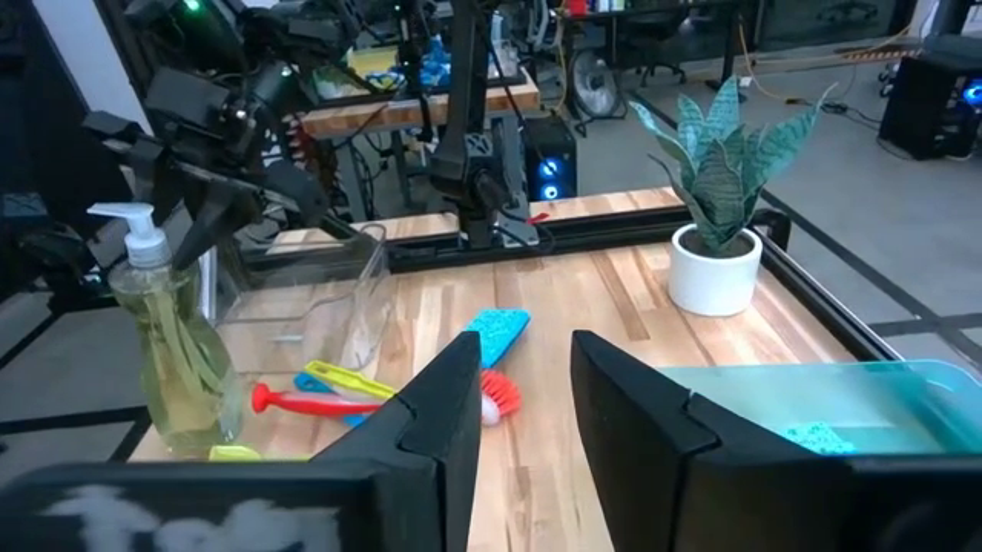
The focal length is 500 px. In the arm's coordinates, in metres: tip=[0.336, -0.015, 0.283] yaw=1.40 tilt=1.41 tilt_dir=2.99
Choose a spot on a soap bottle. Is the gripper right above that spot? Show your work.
Soap bottle: pixel (189, 381)
Where the gripper would land: below the image
Offset right in the image: about -0.302 m
Offset up in the image: about 0.244 m
Image right, in the arm's axes = (cos(yaw), sin(yaw)) = (cos(1.40), sin(1.40)) = (0.170, 0.985)
Image up, in the arm's axes = (-sin(yaw), cos(yaw)) = (-0.985, 0.170)
Move = offset right * image right + offset up * image up = -0.302 * (0.170, 0.985) + 0.244 * (-0.985, 0.170) = (-0.292, -0.256) m
Target = tip + move = (0.336, -0.015) + (-0.292, -0.256) = (0.044, -0.271) m
Length of the move = sqrt((-0.292)^2 + (-0.256)^2) = 0.388 m
Lined up (within 0.02 m)? 0.388 >= 0.02, so no
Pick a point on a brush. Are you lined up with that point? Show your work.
Brush: pixel (499, 391)
Where the gripper would land: below the image
Offset right in the image: about -0.039 m
Offset up in the image: about 0.270 m
Image right, in the arm's axes = (cos(yaw), sin(yaw)) = (cos(1.40), sin(1.40)) = (0.170, 0.985)
Image up, in the arm's axes = (-sin(yaw), cos(yaw)) = (-0.985, 0.170)
Move = offset right * image right + offset up * image up = -0.039 * (0.170, 0.985) + 0.270 * (-0.985, 0.170) = (-0.273, 0.007) m
Target = tip + move = (0.336, -0.015) + (-0.273, 0.007) = (0.063, -0.008) m
Length of the move = sqrt((-0.273)^2 + 0.007^2) = 0.273 m
Lined up (within 0.02 m)? 0.273 >= 0.02, so no
